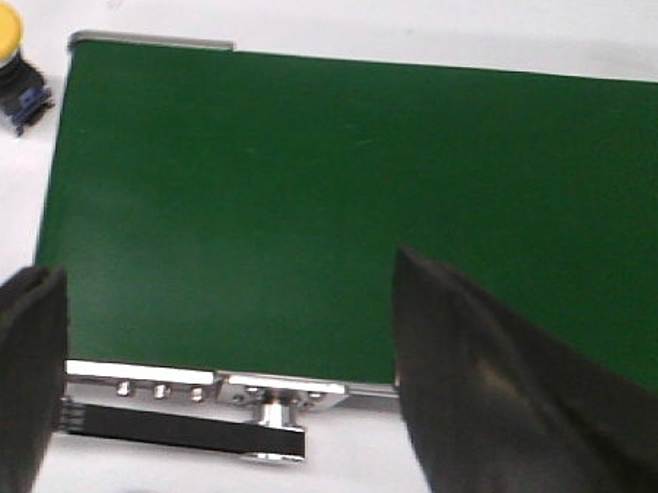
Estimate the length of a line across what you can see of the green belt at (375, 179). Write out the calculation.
Actual size ≈ 14.5 cm
Edges: (360, 380), (385, 65)
Size in pixels = √((385 − 360)² + (380 − 65)²) = 316 px
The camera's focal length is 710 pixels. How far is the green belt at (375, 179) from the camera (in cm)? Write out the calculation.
Distance from the camera = focal length × actual size / size in pixels = 710 × 14.5 / 316 = 32.6 cm
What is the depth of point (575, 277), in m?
0.298
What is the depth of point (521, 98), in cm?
33.5
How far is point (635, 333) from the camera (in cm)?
28.9
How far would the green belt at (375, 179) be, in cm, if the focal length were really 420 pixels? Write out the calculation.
Distance from the camera = focal length × actual size / size in pixels = 420 × 14.5 / 316 = 19.3 cm
